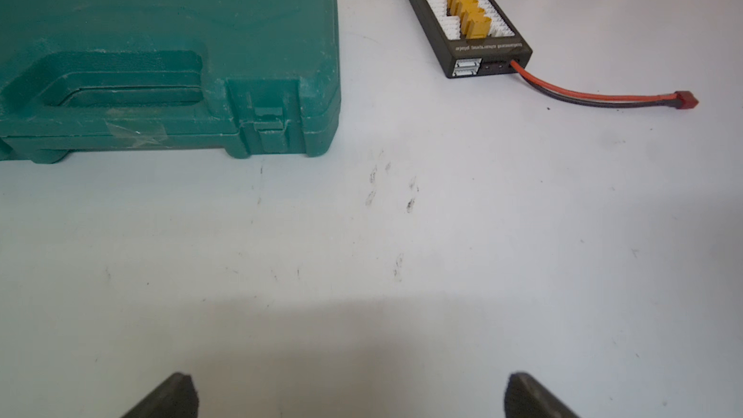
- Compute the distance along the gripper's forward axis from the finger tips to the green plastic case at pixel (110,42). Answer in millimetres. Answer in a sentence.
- Along the gripper's pointing direction, the green plastic case lies ahead of the fingertips by 141 millimeters.
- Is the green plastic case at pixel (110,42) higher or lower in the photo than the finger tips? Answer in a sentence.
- In the photo, the green plastic case at pixel (110,42) appears higher than the finger tips.
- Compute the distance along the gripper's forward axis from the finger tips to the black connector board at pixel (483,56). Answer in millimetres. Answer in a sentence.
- Along the gripper's pointing direction, the black connector board lies ahead of the fingertips by 203 millimeters.
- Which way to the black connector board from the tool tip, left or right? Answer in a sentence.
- The side of the gripper that the black connector board is on is the right.
